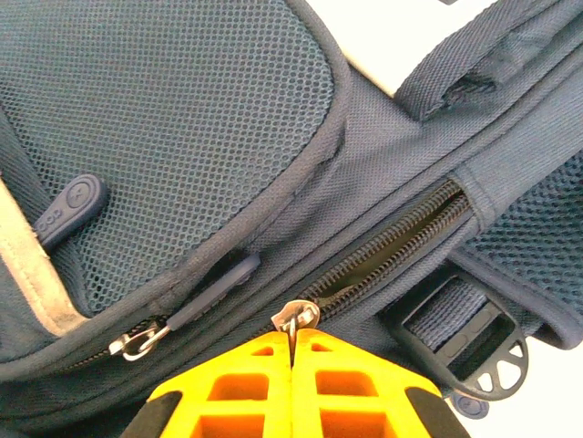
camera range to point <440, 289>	0.106 meters
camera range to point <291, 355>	0.078 meters
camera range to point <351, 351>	0.077 meters
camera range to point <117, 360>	0.106 meters
